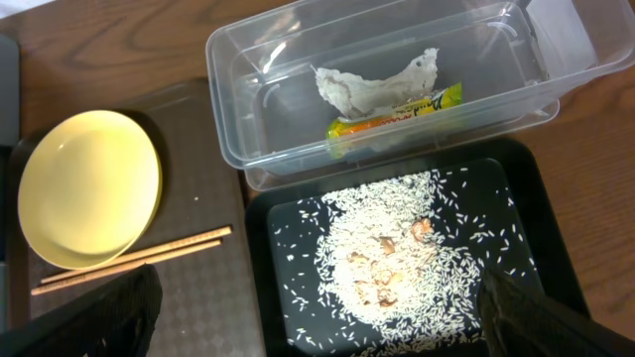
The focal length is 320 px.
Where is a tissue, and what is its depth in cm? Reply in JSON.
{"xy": [372, 84], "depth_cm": 33.5}
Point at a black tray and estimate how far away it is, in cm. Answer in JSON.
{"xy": [516, 198], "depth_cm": 30.7}
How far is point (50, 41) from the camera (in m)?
0.448
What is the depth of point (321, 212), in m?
0.340
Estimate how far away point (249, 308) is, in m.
0.334
